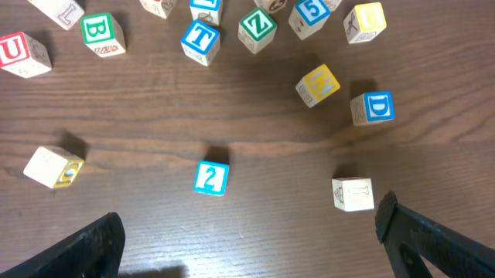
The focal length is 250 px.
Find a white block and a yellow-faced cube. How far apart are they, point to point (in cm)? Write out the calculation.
White block: pixel (353, 188), depth ≈ 25.1 cm
Yellow-faced cube: pixel (319, 85), depth ≈ 26.0 cm
Gap across the image ≈ 11.0 cm
Depth gap = 26.0 - 25.1 = 0.9 cm
Straight-line distance = √(gap across the image² + depth gap²) = √(11.0² + 0.9²) = 11.0 cm
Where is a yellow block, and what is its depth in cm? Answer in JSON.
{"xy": [372, 22], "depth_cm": 27.2}
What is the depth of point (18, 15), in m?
0.278
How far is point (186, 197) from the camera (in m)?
0.269
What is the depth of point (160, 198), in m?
0.267
